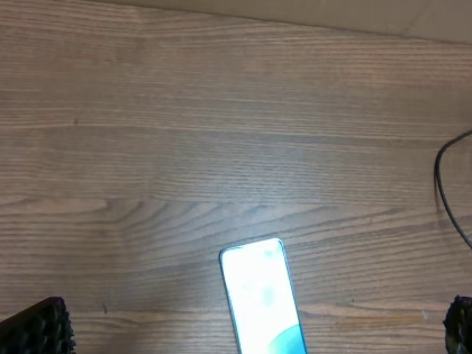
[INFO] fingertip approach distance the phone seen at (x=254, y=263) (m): 0.274
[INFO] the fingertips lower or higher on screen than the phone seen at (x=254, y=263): lower
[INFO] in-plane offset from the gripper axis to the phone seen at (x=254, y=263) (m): right: 0.009 and down: 0.192
